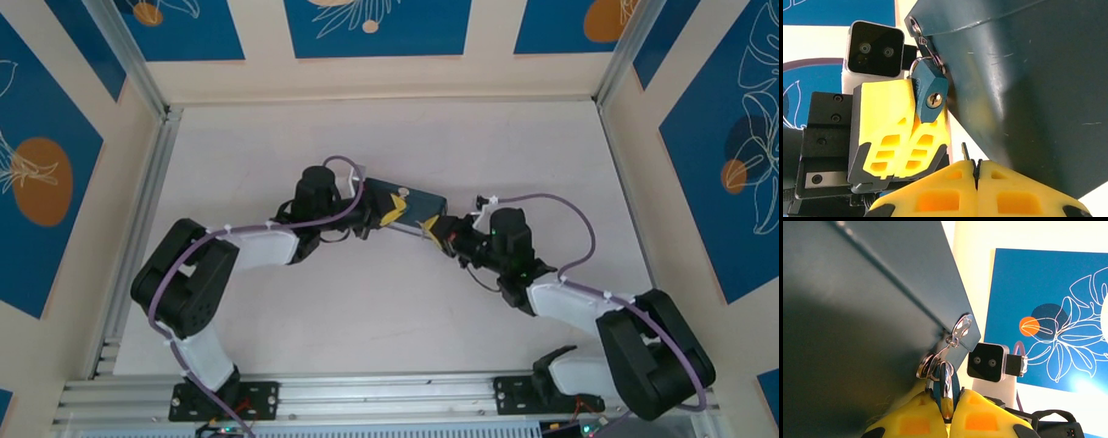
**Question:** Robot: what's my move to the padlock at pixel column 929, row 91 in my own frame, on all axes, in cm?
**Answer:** 2.3 left, 1.2 up, 3.9 forward

